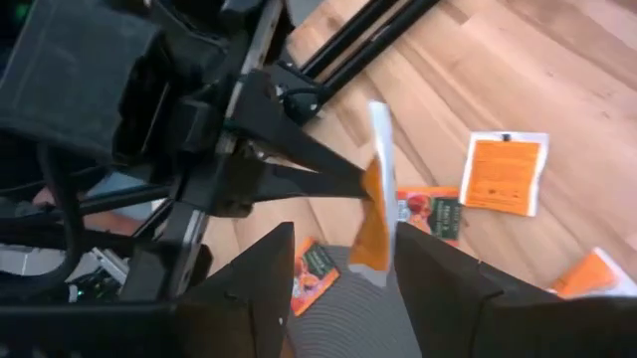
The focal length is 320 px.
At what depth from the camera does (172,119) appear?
0.457ft

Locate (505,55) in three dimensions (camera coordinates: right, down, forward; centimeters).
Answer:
(20.3, -13.5, 34.0)

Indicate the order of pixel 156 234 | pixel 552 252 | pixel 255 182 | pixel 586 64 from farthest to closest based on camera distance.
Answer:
pixel 156 234 → pixel 586 64 → pixel 552 252 → pixel 255 182

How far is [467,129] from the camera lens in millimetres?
340

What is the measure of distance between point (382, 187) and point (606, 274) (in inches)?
8.98

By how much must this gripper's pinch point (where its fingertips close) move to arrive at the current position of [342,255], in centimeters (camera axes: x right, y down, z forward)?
(2.2, 6.8, 26.9)

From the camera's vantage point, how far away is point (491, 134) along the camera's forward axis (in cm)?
32.2

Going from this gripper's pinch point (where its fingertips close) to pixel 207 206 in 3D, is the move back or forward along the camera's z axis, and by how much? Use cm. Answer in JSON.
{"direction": "forward", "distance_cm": 3.2}

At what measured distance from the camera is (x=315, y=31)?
0.533 meters

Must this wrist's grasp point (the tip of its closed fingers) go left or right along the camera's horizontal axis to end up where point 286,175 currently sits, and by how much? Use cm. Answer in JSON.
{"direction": "left", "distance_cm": 2.4}

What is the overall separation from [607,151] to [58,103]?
36.5 centimetres

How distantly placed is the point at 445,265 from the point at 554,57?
1.129ft

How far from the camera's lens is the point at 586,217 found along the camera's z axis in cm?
26.2

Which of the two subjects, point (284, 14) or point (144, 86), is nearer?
point (144, 86)

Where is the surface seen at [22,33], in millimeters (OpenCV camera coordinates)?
(-86, -44, 94)

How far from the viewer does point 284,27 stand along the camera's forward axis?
0.646ft

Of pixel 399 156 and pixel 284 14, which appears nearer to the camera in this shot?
pixel 284 14

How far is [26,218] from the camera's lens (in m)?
0.429

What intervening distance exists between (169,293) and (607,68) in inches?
15.19

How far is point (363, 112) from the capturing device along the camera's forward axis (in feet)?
1.396

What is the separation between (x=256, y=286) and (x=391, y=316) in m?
0.303

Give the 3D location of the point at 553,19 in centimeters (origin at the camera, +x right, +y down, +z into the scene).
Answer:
(24.2, -16.4, 32.3)

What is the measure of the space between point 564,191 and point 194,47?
0.309 metres

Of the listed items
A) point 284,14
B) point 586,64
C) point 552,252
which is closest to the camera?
point 284,14

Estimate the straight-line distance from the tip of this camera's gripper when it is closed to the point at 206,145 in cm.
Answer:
7.6

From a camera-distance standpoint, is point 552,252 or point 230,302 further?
point 552,252

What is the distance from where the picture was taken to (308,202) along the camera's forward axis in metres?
0.435
